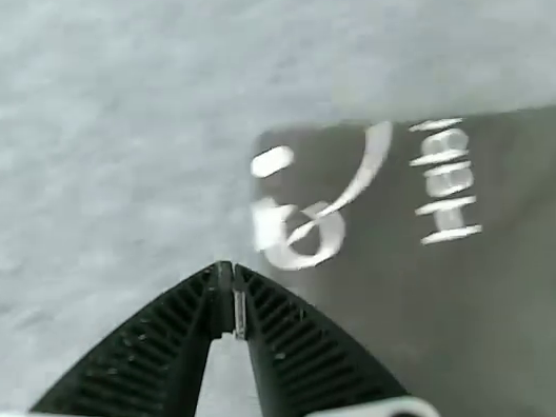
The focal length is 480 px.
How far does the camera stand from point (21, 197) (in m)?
0.210

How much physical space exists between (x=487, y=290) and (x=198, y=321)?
0.167 metres

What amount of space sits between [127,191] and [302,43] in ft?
0.351

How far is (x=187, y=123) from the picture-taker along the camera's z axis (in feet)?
0.725

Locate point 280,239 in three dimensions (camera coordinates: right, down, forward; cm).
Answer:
(0.1, 1.4, 22.2)

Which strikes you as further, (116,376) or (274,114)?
(274,114)

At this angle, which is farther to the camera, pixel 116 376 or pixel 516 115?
pixel 516 115

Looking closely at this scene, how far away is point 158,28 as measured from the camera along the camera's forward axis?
0.222m

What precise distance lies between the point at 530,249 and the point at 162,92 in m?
0.187

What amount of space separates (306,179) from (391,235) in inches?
1.84

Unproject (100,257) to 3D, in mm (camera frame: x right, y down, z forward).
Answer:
(-80, 22, 212)

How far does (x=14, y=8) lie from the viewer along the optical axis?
217 millimetres

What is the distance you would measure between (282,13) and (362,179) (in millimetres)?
87

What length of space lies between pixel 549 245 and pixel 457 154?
0.200 ft

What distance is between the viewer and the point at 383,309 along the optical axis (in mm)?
223

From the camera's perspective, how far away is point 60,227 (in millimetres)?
210

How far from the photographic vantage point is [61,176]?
0.213 meters

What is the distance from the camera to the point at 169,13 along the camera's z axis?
0.222 m

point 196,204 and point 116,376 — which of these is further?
point 196,204

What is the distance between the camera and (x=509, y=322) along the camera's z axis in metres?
0.229

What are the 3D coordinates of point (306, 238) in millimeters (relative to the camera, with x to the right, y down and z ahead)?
(13, 14, 223)
